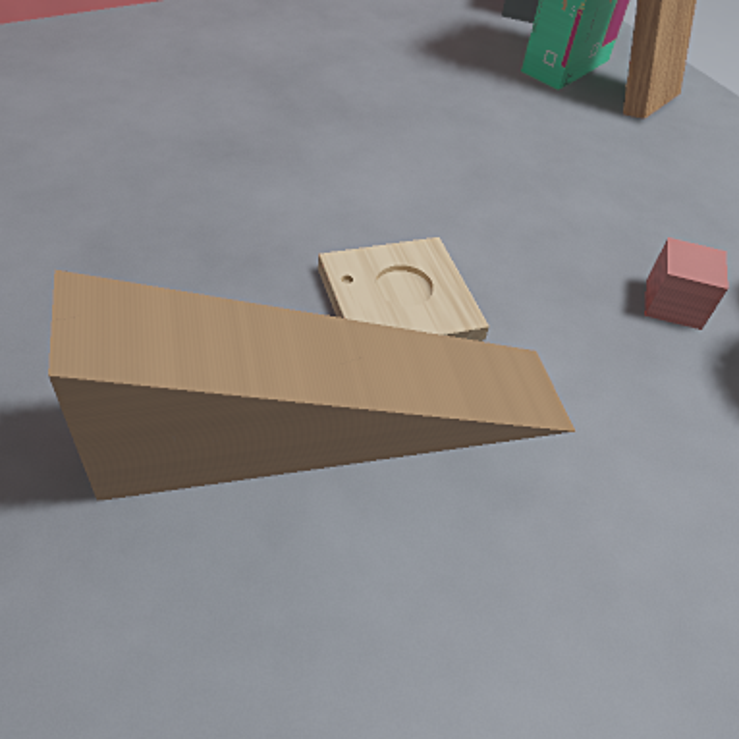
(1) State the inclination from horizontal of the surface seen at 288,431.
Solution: About 90°
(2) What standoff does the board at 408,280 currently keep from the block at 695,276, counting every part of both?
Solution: About 8.4 cm
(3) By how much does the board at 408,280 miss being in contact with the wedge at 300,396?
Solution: About 0.5 cm
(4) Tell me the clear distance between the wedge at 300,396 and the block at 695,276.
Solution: About 6.4 cm
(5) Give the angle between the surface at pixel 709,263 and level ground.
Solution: About 0°
